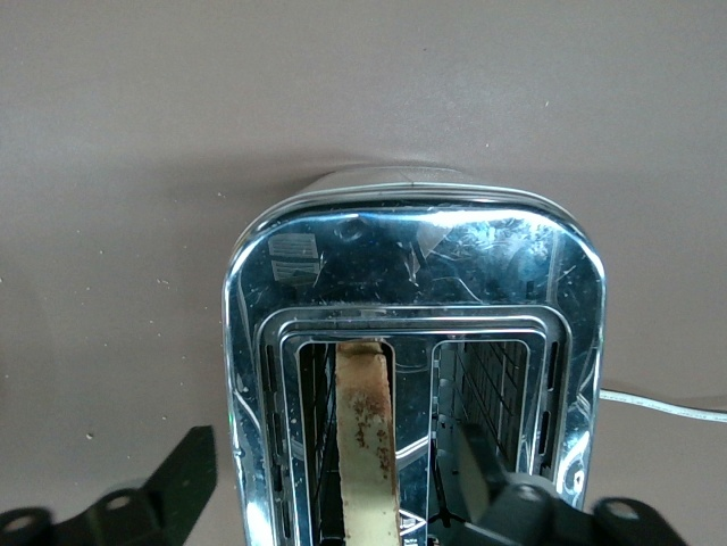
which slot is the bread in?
the left slot
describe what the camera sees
A shiny chrome two-slot toaster with a slice of bread in its left slot sits on a crumb-specked grey-brown surface, with black gripper fingers at the bottom of the view.
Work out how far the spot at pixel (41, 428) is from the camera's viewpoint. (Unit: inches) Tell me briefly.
The depth is 15.5 in.
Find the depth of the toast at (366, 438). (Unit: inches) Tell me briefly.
I'd say 6.1 in.
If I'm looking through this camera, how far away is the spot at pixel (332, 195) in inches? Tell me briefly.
Its depth is about 6.4 in.
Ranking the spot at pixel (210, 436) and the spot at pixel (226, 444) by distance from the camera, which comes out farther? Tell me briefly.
The spot at pixel (226, 444) sits farther back.
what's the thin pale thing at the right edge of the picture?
It's a white cord running off to the right.
